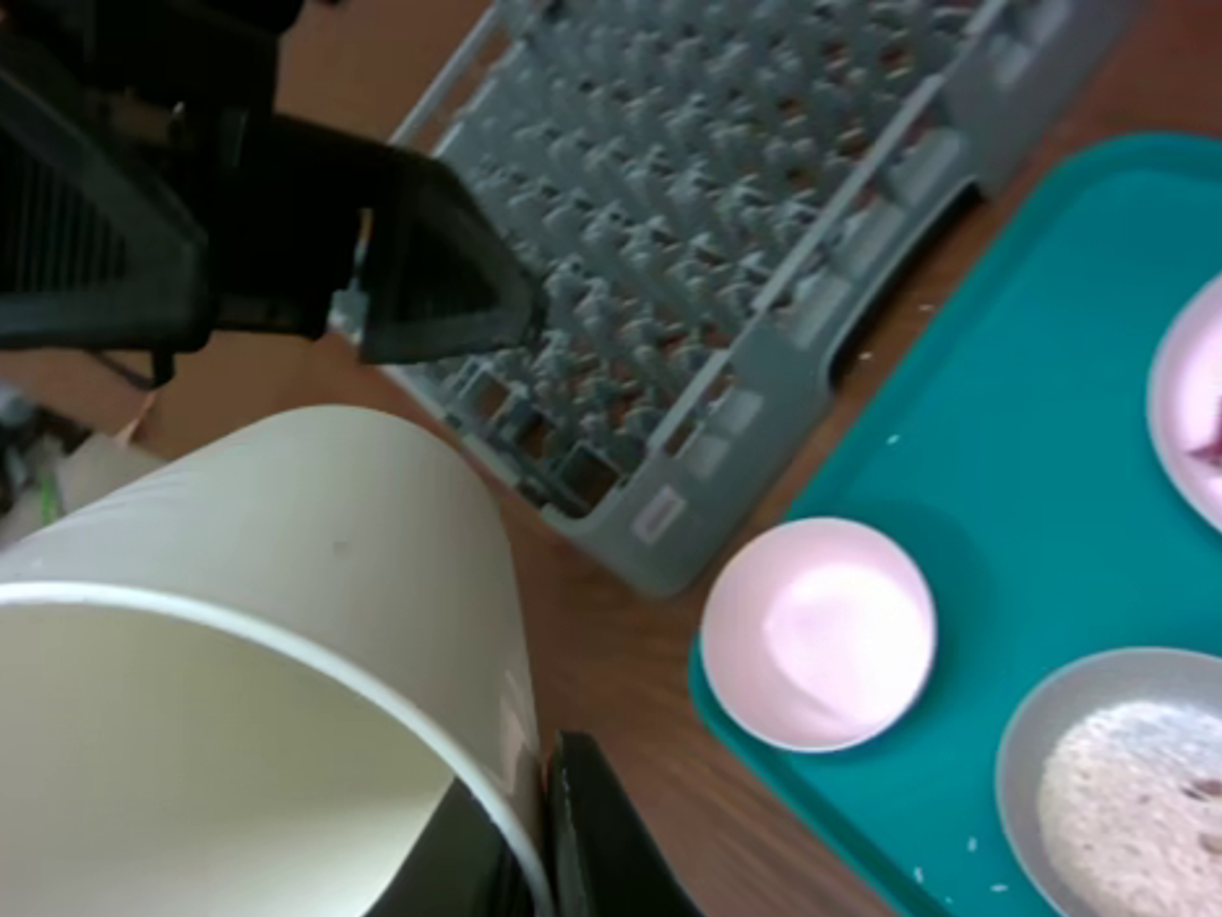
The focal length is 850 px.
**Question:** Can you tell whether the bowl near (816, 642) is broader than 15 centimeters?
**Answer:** nope

